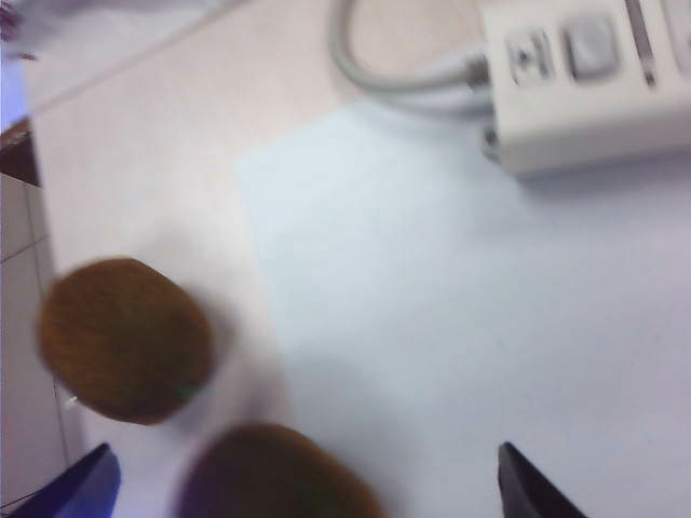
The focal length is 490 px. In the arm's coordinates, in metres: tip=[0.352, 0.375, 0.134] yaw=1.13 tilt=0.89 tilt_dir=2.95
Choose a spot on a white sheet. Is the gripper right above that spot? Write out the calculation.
White sheet: pixel (454, 325)
Spot straight below the gripper: (403, 432)
Error right in the picture ≈ 0.020 m
Error up in the picture ≈ 0.039 m
Picture right, in the arm's axes = (cos(yaw), sin(yaw)) = (cos(1.13), sin(1.13)) = (0.427, 0.904)
Picture up, in the arm's axes = (-sin(yaw), cos(yaw)) = (-0.904, 0.427)
Move = error right × picture right + error up × picture up = 0.020 × (0.427, 0.904) + 0.039 × (-0.904, 0.427) = (-0.027, 0.035) m
New position = tip + move = (0.352, 0.375) + (-0.027, 0.035) = (0.325, 0.410) m
Length of the move = √((-0.027)² + 0.035²) = 0.044 m
Lined up (within 0.02 m)? 0.044 ≥ 0.02, so no
